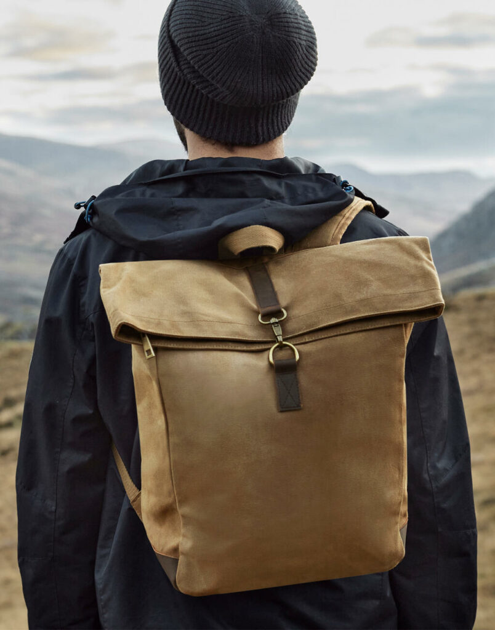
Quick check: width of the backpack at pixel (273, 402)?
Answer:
0.42m.
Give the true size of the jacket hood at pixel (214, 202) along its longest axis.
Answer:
0.33m.
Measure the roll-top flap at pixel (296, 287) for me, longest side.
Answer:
0.40m.
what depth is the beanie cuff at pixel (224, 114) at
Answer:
1.30m.
